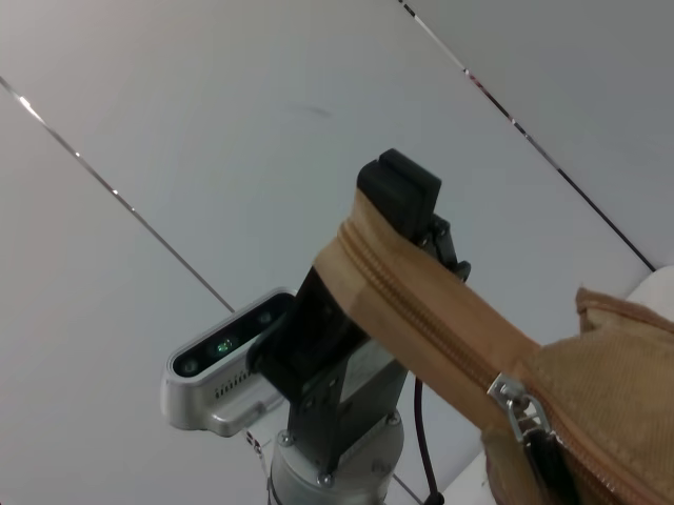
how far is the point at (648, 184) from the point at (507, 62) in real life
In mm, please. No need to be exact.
213 millimetres
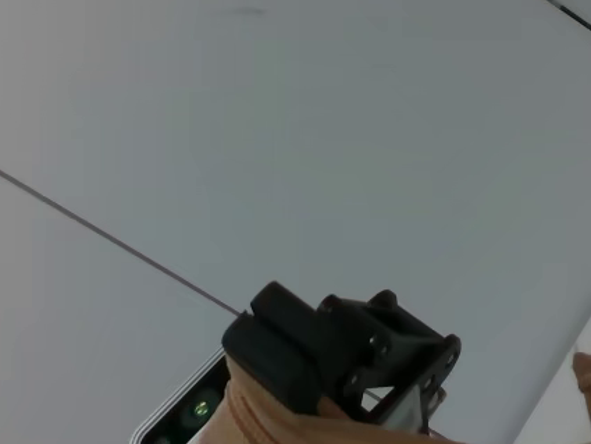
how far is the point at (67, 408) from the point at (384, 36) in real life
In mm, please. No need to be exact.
446 millimetres
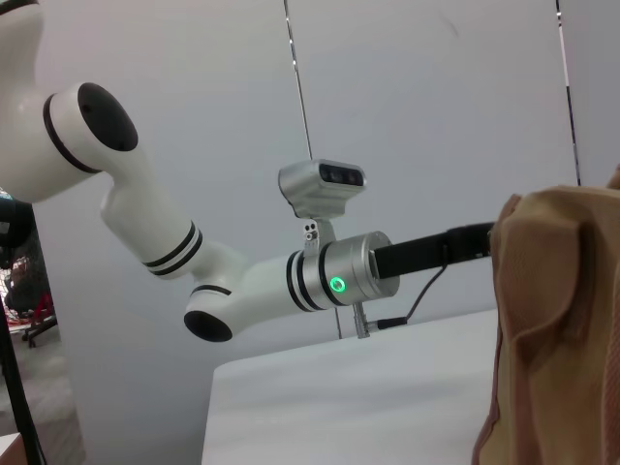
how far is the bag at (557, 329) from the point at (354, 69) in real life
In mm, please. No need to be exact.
612 millimetres
